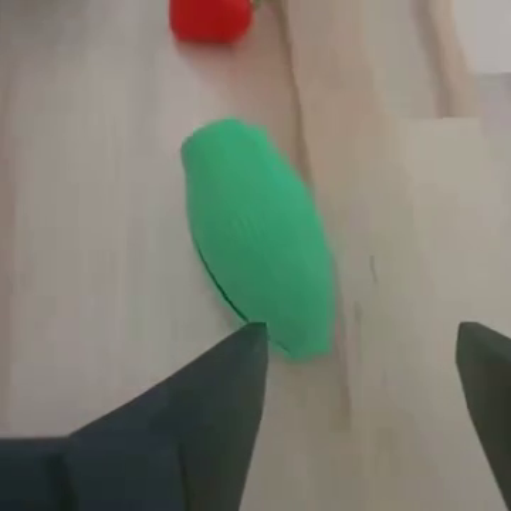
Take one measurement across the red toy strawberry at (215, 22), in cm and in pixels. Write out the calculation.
Physical size: about 3.8 cm
Opposite edges: (171, 22), (251, 22)
Size in the image = 251 - 171 = 80 px
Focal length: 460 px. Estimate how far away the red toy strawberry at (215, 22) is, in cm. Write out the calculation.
Distance = focal length * physical size / size in the image = 460 * 3.8 / 80 = 21.9 cm
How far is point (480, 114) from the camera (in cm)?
23.6
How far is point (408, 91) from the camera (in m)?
0.235
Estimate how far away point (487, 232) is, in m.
0.216
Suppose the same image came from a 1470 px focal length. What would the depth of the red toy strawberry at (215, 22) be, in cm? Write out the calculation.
Distance = focal length * physical size / size in the image = 1470 * 3.8 / 80 = 69.8 cm
